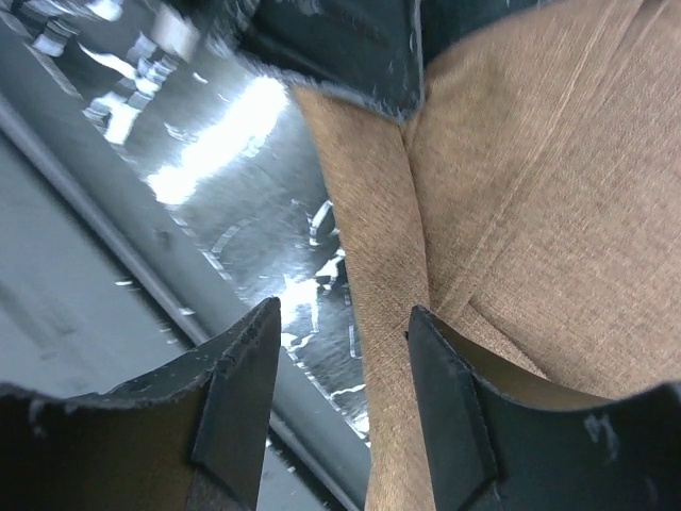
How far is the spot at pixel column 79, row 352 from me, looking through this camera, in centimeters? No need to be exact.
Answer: 22cm, roughly.
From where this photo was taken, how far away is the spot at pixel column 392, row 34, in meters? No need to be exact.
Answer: That's 0.13m.
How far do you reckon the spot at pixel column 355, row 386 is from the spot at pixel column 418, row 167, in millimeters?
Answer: 112mm or so.
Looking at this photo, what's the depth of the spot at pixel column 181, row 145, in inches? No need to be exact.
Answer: About 7in.
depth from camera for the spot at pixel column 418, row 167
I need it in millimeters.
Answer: 176mm, roughly.
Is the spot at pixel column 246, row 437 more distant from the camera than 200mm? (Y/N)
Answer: N
